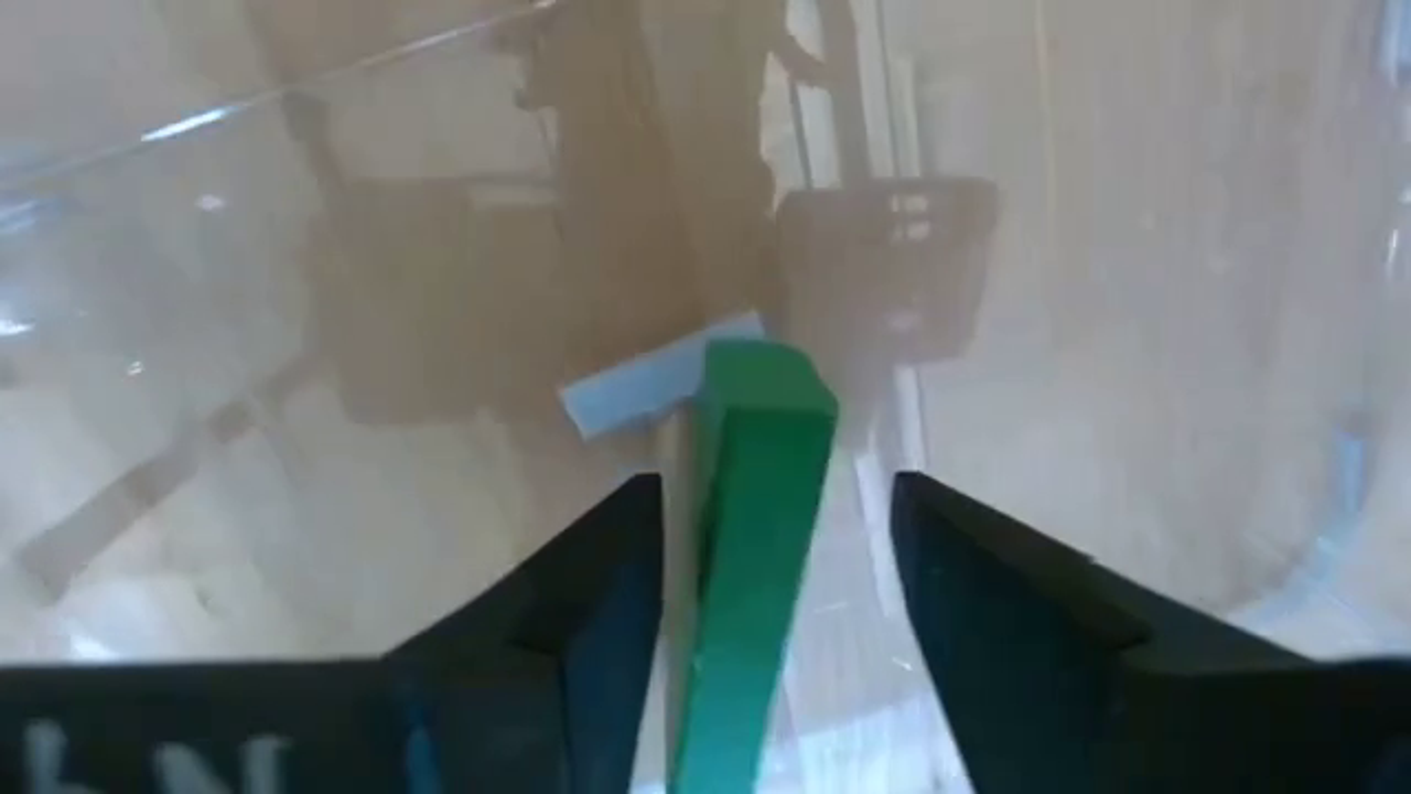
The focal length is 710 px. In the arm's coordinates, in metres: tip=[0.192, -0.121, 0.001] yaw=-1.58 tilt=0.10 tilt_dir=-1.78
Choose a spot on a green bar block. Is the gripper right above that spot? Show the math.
Green bar block: at (750, 519)
Spot straight below the gripper: (769, 513)
Offset right in the picture ≈ -0.006 m
Offset up in the picture ≈ 0.013 m
Picture right, in the arm's axes = (cos(yaw), sin(yaw)) = (cos(-1.58), sin(-1.58)) = (-0.009, -1.000)
Picture up, in the arm's axes = (-sin(yaw), cos(yaw)) = (1.000, -0.009)
Move = offset right × picture right + offset up × picture up = -0.006 × (-0.009, -1.000) + 0.013 × (1.000, -0.009) = (0.013, 0.006) m
Goal = tip + move = (0.192, -0.121) + (0.013, 0.006) = (0.205, -0.115) m
Distance to move = √(0.013² + 0.006²) = 0.014 m
Lined up (within 0.02 m)? 0.014 < 0.02, so yes
